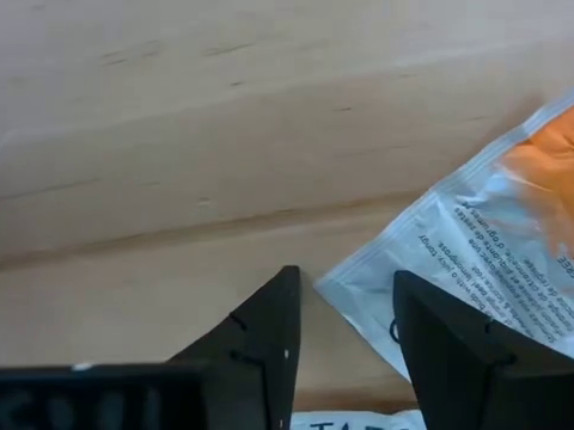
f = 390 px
From the viewpoint of this photo, pixel 559,97 is 83 mm away.
The estimated depth of pixel 213,81 from the camera is 91 mm.
As the crow flies, pixel 553,63 to pixel 423,361 is 72 mm.
The distance from pixel 559,97 to pixel 77,244 is 125 mm.
The z-distance from the camera to pixel 423,361 is 81 mm.
